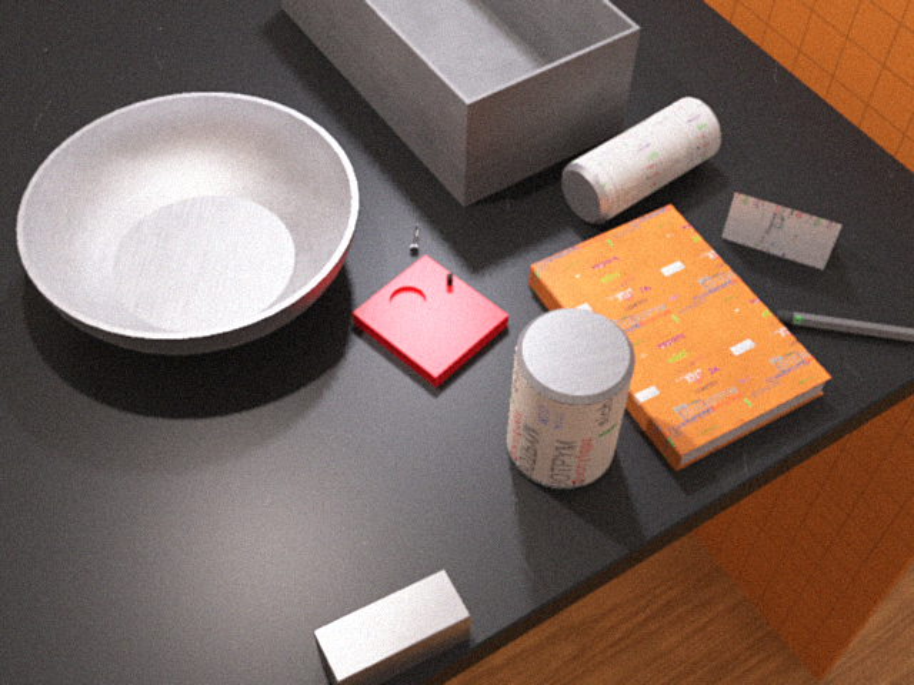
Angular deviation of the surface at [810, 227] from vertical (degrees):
0°
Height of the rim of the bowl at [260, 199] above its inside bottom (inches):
2.4 inches
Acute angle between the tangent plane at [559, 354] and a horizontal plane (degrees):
0°
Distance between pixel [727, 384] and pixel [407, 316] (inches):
9.2 inches
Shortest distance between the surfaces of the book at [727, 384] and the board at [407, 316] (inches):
1.4 inches
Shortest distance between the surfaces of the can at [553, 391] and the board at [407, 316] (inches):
2.3 inches
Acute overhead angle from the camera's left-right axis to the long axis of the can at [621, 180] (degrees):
38°
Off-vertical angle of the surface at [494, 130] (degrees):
0°
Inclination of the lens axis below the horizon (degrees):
53°
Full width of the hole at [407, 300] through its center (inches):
1.1 inches
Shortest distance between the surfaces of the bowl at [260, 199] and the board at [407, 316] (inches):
1.2 inches
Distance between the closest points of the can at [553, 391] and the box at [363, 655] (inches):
3.9 inches
